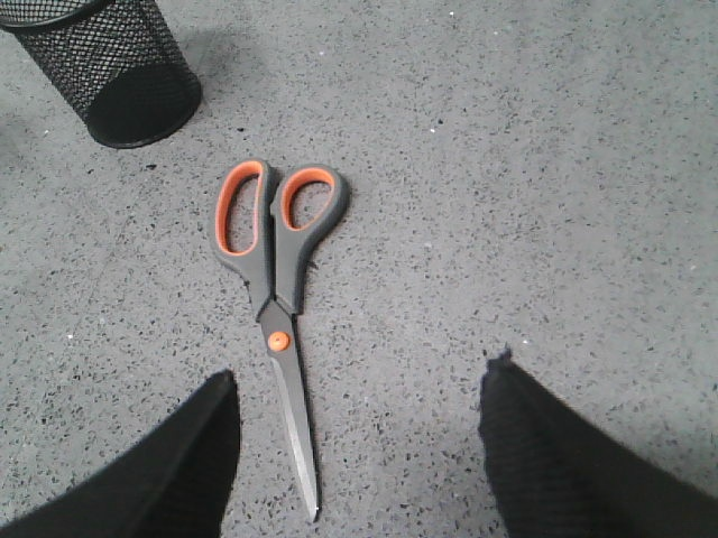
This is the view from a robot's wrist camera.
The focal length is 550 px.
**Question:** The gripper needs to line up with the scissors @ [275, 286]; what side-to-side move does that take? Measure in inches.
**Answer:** left: 1.7 in

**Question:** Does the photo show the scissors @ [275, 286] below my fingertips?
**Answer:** no

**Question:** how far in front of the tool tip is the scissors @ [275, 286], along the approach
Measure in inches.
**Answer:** 6.5 in

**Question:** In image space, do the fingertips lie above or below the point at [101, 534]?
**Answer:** above

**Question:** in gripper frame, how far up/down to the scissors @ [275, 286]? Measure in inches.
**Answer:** down: 1.7 in

